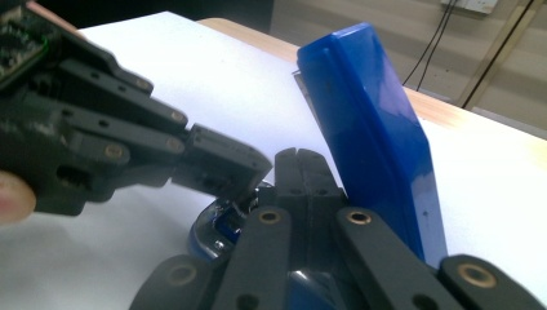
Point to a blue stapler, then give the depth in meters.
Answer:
[367, 129], 0.070 meters

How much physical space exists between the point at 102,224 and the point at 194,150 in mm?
85

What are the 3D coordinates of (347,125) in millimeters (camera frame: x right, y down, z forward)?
(19, -7, 72)

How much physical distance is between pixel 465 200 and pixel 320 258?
0.161 m

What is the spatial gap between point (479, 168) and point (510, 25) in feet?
3.748

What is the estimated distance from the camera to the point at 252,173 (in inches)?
4.85

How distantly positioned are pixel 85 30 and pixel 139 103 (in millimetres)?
329

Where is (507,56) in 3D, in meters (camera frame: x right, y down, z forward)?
(0.879, -0.368, 1.043)

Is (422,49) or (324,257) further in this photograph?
(422,49)

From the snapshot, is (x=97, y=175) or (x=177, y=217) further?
(x=177, y=217)

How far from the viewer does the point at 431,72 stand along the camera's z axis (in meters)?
1.208

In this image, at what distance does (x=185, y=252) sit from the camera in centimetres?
14.4

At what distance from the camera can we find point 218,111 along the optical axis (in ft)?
0.792

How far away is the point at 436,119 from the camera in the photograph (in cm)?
30.5

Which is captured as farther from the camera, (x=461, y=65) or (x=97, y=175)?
(x=461, y=65)

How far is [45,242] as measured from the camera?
0.465 feet

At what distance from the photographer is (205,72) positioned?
0.292 m

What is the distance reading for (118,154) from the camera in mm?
86
